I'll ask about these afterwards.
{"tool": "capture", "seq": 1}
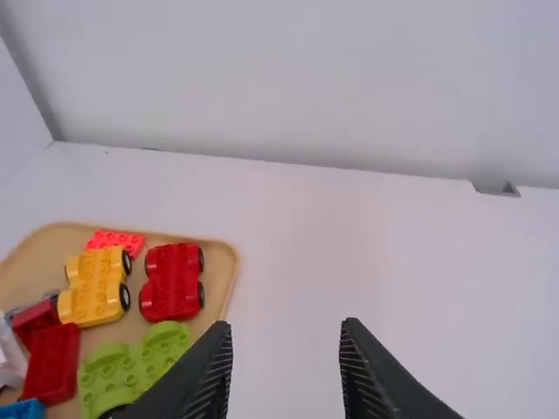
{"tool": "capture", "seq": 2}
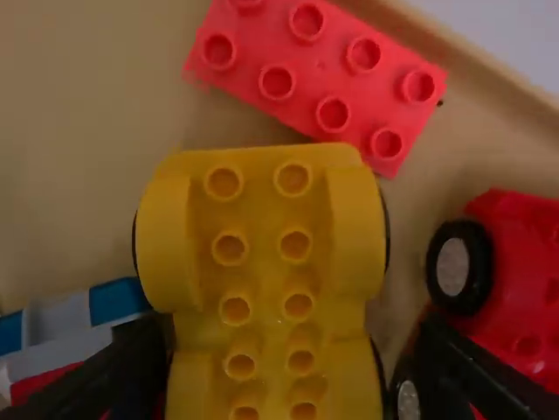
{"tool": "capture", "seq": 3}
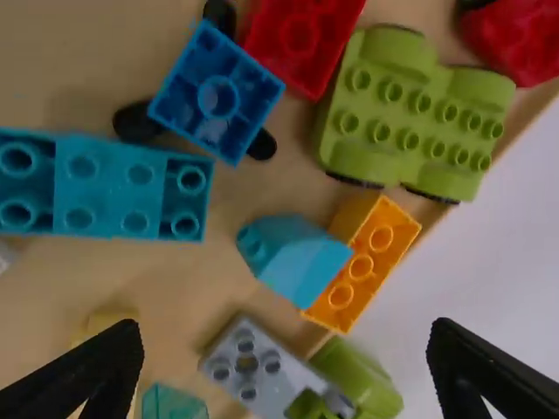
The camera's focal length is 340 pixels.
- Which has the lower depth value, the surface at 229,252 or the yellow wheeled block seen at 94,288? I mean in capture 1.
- The yellow wheeled block seen at 94,288.
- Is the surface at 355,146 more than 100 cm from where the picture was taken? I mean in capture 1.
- No.
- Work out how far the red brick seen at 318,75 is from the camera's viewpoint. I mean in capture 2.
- Around 8.9 cm.
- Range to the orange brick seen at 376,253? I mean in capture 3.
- Around 16.4 cm.
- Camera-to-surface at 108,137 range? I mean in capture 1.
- Around 61.6 cm.
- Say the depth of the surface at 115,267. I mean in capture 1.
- Around 36.3 cm.
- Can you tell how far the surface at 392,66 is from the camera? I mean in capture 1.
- Around 47.3 cm.
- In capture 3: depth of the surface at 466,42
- Around 16.3 cm.
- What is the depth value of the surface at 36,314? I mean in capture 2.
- Around 9.7 cm.
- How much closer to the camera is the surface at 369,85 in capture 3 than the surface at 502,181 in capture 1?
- 43.3 cm.
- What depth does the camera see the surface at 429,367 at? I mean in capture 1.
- Around 32.0 cm.
